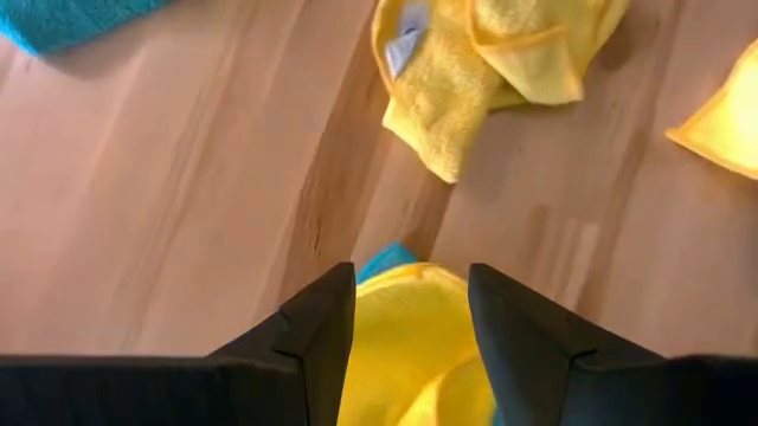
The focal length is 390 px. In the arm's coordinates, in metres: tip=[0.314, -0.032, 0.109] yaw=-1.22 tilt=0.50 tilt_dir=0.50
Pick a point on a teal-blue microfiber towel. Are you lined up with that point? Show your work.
Teal-blue microfiber towel: at (45, 25)
Going straight down, the gripper lands at: (416, 278)
Offset right in the image: about -0.227 m
Offset up in the image: about 0.156 m
Image right, in the arm's axes = (cos(yaw), sin(yaw)) = (cos(-1.22), sin(-1.22)) = (0.344, -0.939)
Image up, in the arm's axes = (-sin(yaw), cos(yaw)) = (0.939, 0.344)
Move = offset right * image right + offset up * image up = -0.227 * (0.344, -0.939) + 0.156 * (0.939, 0.344) = (0.068, 0.267) m
New position = tip + move = (0.314, -0.032) + (0.068, 0.267) = (0.382, 0.235) m
Length of the move = sqrt(0.068^2 + 0.267^2) = 0.276 m
Lined up (within 0.02 m)? 0.276 >= 0.02, so no
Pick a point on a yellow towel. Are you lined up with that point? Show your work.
Yellow towel: at (506, 51)
Going straight down, the gripper lands at: (416, 278)
Offset right in the image: about 0.050 m
Offset up in the image: about 0.120 m
Image right, in the arm's axes = (cos(yaw), sin(yaw)) = (cos(-1.22), sin(-1.22)) = (0.344, -0.939)
Image up, in the arm's axes = (-sin(yaw), cos(yaw)) = (0.939, 0.344)
Move = offset right * image right + offset up * image up = 0.050 * (0.344, -0.939) + 0.120 * (0.939, 0.344) = (0.130, -0.006) m
New position = tip + move = (0.314, -0.032) + (0.130, -0.006) = (0.444, -0.038) m
Length of the move = sqrt(0.130^2 + (-0.006)^2) = 0.130 m
Lined up (within 0.02 m)? 0.130 >= 0.02, so no
